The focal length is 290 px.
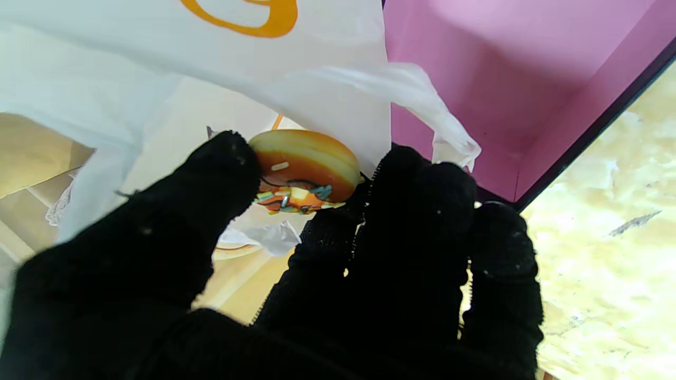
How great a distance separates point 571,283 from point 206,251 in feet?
1.08

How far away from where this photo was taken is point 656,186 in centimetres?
19.3

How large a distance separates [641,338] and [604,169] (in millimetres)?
189

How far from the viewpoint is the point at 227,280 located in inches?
14.69

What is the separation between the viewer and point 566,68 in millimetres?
182

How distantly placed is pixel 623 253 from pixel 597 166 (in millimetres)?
84

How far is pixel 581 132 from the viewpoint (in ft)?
0.47

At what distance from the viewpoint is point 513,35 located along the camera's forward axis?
0.611 ft

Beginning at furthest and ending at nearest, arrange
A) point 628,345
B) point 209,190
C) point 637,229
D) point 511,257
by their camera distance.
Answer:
point 628,345 > point 637,229 > point 511,257 > point 209,190

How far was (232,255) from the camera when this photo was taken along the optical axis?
393 millimetres

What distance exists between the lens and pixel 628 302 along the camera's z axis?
24.9 cm

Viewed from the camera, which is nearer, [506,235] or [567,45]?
[506,235]

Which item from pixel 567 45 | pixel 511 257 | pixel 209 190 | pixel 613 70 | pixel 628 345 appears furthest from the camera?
pixel 628 345

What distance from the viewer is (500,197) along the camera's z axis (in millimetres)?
182

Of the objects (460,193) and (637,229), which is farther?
(637,229)

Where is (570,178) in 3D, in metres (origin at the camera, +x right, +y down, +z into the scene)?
(0.180, -0.012, 0.219)

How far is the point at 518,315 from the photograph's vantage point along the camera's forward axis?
0.10 meters

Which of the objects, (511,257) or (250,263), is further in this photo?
(250,263)

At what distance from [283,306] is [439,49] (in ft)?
0.68

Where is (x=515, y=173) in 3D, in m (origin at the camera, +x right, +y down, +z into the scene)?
(0.132, -0.015, 0.210)

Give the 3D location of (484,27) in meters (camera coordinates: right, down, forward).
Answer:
(0.100, -0.112, 0.192)

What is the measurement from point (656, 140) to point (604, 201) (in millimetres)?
53
